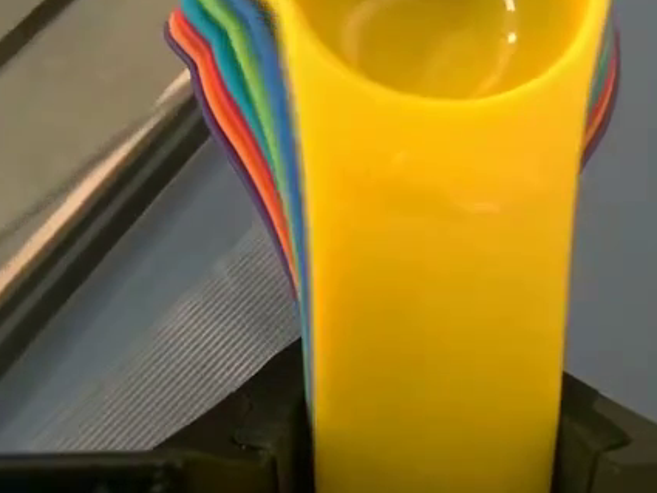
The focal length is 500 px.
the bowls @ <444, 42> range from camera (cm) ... 8
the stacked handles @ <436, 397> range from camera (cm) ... 7
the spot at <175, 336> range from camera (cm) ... 26
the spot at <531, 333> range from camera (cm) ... 7
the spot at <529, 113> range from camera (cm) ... 6
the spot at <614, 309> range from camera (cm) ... 28
